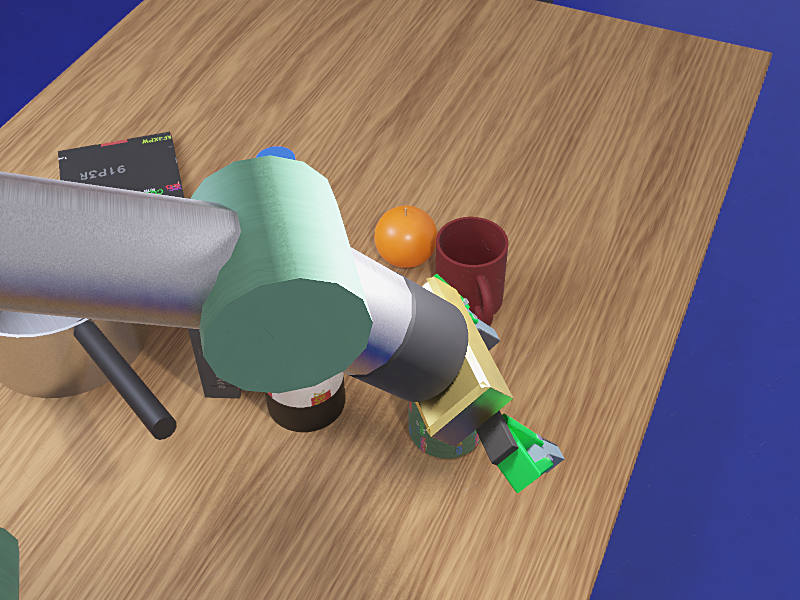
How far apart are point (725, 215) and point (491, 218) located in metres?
1.410

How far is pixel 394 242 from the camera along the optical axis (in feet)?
3.474

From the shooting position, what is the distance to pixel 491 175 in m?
1.203

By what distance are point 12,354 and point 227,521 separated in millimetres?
255

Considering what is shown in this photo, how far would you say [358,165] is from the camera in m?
1.217

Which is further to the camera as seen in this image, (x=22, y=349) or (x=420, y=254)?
(x=420, y=254)

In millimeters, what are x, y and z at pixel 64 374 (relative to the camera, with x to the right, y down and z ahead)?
(-318, 71, 962)

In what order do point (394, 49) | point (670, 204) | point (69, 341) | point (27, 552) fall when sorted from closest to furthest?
point (27, 552) → point (69, 341) → point (670, 204) → point (394, 49)

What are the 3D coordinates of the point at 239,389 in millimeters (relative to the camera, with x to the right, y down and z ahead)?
(-155, 86, 979)

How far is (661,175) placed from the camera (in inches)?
47.24

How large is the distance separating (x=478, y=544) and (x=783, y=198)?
1.828 metres

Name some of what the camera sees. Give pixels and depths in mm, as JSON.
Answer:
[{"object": "mug", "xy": [474, 250], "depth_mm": 1067}]

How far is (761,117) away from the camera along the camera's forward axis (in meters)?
2.641

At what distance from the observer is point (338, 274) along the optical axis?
46.1 centimetres

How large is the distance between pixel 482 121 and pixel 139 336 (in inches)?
20.35

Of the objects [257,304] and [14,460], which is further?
[14,460]

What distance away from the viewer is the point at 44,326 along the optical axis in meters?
1.044

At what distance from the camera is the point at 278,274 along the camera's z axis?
17.62 inches
